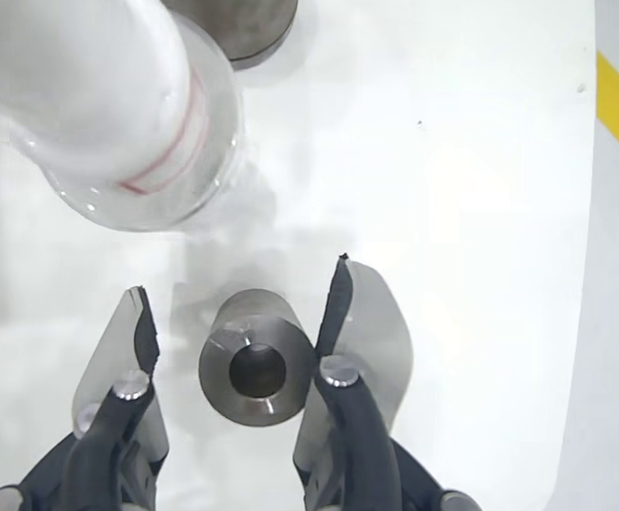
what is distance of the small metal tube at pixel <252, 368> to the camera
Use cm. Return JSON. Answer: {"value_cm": 10.1}
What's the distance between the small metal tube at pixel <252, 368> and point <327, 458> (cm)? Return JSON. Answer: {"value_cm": 3.2}
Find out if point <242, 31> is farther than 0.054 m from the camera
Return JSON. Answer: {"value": true}
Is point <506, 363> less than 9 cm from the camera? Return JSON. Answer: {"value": false}
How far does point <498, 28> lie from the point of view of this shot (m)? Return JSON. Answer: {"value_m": 0.164}
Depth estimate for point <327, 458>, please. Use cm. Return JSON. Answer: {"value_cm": 7.9}
